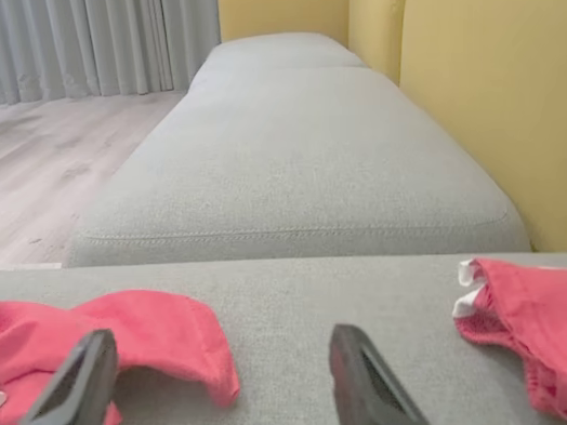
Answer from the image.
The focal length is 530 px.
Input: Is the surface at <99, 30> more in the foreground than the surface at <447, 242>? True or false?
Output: false
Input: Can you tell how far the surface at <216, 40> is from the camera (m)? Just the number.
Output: 3.64
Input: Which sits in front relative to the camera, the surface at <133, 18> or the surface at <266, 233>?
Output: surface at <266, 233>
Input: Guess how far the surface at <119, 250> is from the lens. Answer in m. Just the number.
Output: 0.60
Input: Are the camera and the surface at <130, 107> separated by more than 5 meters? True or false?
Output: false
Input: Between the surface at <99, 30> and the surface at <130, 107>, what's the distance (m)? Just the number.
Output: 0.75
